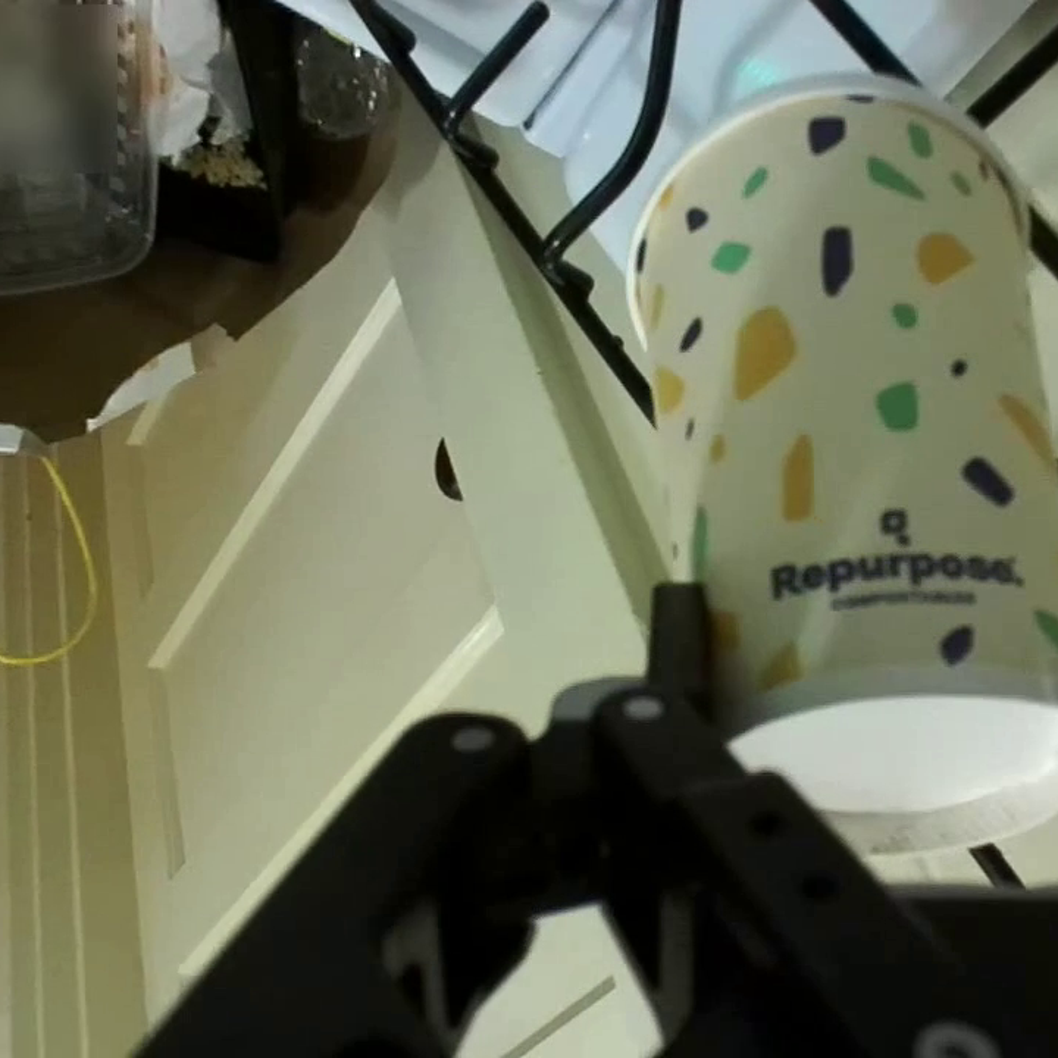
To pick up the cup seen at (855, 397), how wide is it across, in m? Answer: 0.058 m
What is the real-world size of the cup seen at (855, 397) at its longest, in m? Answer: 0.128 m
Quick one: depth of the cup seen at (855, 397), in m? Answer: 0.155 m
